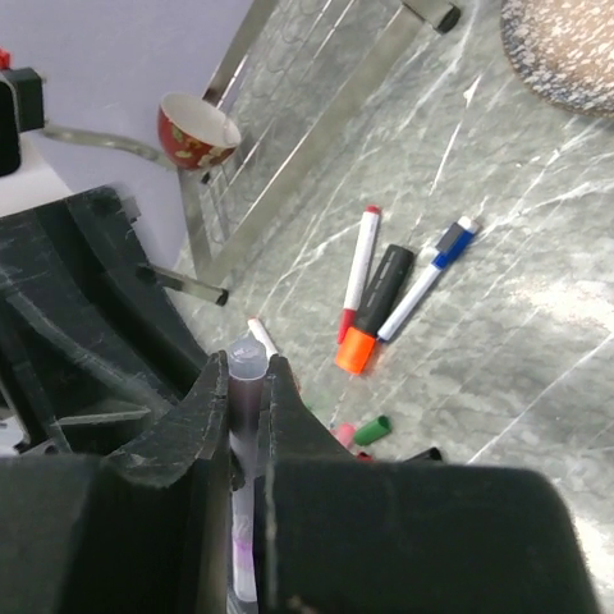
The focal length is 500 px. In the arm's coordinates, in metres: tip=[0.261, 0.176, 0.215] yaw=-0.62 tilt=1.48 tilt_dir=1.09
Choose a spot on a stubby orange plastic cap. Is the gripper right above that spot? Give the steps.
Stubby orange plastic cap: at (353, 354)
Spot straight below the gripper: (599, 459)
Error right in the picture ≈ -0.146 m
Error up in the picture ≈ 0.106 m
Picture right, in the arm's axes = (cos(yaw), sin(yaw)) = (cos(-0.62), sin(-0.62)) = (0.814, -0.581)
Picture up, in the arm's axes = (-sin(yaw), cos(yaw)) = (0.581, 0.814)
Move = error right * picture right + error up * picture up = -0.146 * (0.814, -0.581) + 0.106 * (0.581, 0.814) = (-0.057, 0.171) m
New position = tip + move = (0.261, 0.176) + (-0.057, 0.171) = (0.204, 0.347) m
Length of the move = sqrt((-0.057)^2 + 0.171^2) = 0.180 m
Lined up (within 0.02 m)? 0.180 >= 0.02, so no
